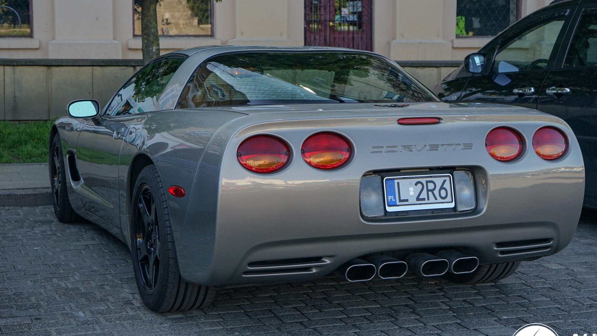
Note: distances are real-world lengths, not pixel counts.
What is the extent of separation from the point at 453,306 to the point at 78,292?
202 centimetres

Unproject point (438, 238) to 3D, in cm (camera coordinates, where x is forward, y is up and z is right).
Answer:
(376, -31, 62)

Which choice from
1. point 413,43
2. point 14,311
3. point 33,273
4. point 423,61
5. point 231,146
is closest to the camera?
point 231,146

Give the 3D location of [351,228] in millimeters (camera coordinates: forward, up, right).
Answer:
(3594, -254, 223)

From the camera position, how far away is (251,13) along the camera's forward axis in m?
16.0

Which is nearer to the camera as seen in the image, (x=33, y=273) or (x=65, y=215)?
(x=33, y=273)

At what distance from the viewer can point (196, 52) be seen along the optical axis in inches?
191

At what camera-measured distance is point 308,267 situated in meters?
3.67

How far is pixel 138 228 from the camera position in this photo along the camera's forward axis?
14.6 feet

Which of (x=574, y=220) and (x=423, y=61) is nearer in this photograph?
(x=574, y=220)

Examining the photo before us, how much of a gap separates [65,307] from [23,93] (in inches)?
329

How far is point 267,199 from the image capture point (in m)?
3.50

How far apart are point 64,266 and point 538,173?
2949 mm

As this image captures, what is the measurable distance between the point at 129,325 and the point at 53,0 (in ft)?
40.5

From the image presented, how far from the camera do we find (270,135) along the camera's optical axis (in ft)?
11.7

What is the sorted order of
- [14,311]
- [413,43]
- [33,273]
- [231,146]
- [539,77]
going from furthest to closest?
1. [413,43]
2. [539,77]
3. [33,273]
4. [14,311]
5. [231,146]

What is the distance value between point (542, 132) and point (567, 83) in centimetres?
228

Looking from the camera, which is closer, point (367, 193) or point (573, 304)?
point (367, 193)

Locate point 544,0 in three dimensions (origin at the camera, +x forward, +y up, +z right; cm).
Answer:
(1772, 353, 518)

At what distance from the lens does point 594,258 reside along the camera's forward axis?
5.42 m

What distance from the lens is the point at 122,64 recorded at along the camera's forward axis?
12470 millimetres

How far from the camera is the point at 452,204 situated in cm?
376

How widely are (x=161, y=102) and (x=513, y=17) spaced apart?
14.7m
